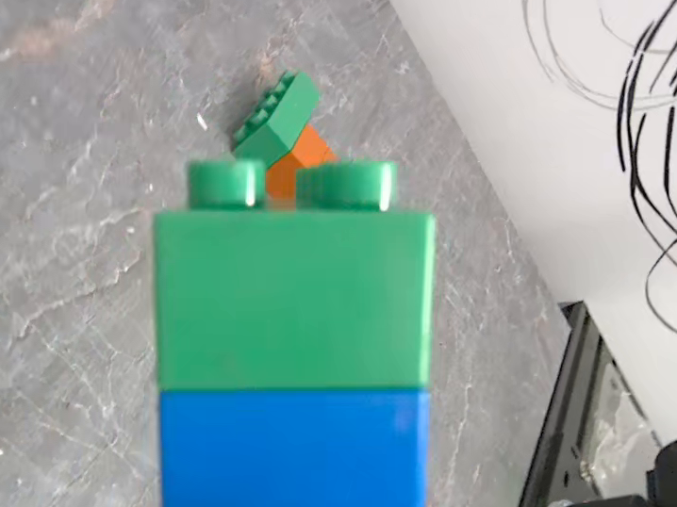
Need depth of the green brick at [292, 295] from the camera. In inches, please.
About 3 inches.
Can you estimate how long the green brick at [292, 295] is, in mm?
Maybe 32 millimeters.
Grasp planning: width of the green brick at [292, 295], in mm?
Best guess: 20 millimeters.
